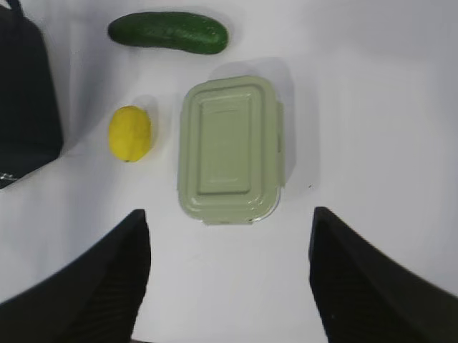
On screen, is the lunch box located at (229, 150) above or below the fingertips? above
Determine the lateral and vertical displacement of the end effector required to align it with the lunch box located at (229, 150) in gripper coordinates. right: 0.6cm, down: 5.9cm
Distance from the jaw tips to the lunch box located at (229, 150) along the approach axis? 20.9cm
